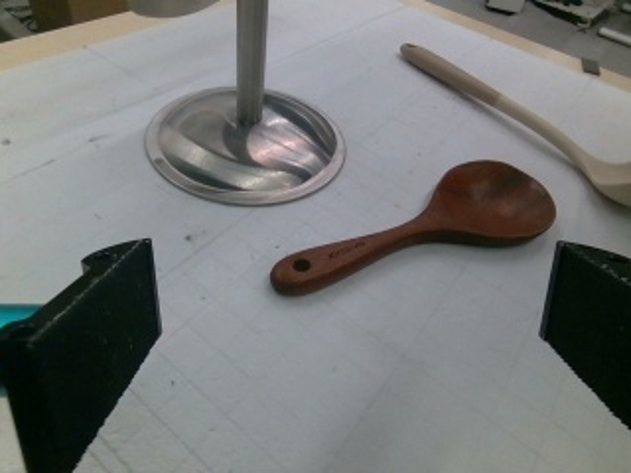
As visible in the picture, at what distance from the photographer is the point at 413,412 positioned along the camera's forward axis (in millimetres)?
201

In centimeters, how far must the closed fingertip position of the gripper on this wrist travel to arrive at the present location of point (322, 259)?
12.4

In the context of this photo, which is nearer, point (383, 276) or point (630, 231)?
point (383, 276)

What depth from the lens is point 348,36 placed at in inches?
18.90

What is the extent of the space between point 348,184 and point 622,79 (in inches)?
18.21

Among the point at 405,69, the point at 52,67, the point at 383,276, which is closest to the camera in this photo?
the point at 383,276

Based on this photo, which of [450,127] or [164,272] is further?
[450,127]

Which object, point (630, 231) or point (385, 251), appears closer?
point (385, 251)

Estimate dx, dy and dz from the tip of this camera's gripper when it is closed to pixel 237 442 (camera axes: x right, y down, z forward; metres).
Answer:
(-0.041, 0.080, 0.067)

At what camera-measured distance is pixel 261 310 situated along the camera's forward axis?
226mm

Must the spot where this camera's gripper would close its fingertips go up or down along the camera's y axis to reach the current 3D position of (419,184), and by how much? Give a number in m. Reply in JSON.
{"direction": "up", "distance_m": 0.046}

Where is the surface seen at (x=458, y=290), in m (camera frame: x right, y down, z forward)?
(0.085, 0.032, 0.255)

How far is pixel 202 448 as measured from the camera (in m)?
0.177

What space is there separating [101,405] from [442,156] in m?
0.322

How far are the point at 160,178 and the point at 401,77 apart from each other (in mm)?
268

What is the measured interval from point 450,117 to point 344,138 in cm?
11.6

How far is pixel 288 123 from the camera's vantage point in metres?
0.341

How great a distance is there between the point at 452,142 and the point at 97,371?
345mm

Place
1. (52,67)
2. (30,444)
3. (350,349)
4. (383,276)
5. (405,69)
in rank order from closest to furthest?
1. (30,444)
2. (350,349)
3. (383,276)
4. (52,67)
5. (405,69)

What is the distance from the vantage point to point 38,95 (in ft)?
1.069

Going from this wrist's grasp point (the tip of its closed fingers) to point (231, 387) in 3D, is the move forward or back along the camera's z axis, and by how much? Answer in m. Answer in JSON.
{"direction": "forward", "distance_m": 0.083}

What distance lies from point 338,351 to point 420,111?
0.260 m

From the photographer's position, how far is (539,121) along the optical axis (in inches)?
14.77

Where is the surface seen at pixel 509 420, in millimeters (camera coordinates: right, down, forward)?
(93, 88, 205)

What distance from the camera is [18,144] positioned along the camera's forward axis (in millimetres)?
286

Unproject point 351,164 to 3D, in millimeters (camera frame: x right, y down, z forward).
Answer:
(27, -54, 323)

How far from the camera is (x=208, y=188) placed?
0.279 m
